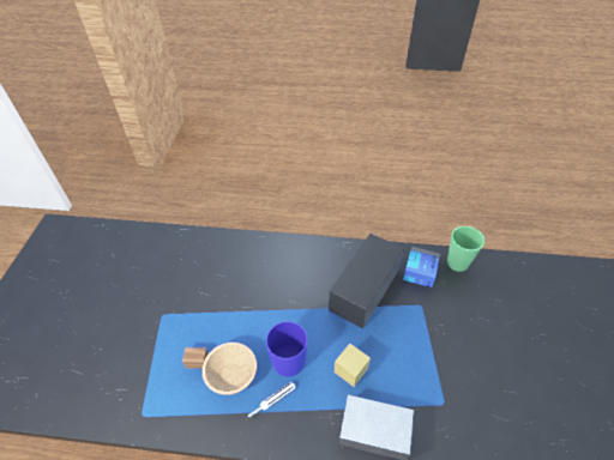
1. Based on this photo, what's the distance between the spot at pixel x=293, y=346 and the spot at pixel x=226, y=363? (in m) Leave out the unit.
0.15
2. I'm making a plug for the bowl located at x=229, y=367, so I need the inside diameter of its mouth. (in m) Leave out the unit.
0.10
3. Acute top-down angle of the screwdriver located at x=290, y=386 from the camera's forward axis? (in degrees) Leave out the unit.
55
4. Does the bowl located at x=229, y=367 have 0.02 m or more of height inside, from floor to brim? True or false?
true
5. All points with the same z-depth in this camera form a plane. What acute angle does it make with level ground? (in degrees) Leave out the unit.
41
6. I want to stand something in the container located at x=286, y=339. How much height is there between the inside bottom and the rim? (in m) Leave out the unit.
0.09
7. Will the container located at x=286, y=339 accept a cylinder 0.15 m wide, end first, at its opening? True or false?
false
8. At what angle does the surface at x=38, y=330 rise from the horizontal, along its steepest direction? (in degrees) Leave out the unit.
0
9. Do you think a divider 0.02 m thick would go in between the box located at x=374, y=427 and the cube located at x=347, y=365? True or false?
true
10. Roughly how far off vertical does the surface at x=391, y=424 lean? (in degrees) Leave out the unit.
90
